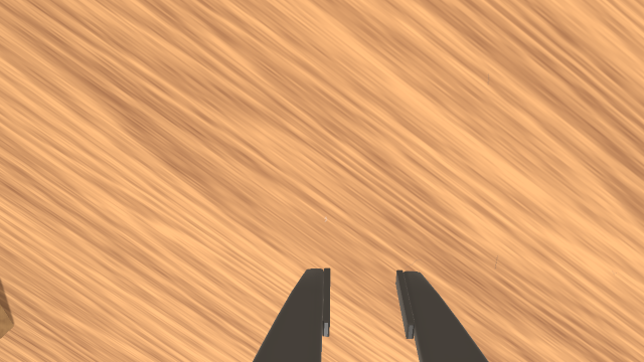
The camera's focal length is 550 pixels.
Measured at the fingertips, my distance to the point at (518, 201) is 4 inches.
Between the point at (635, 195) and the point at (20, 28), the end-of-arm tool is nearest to the point at (635, 195).
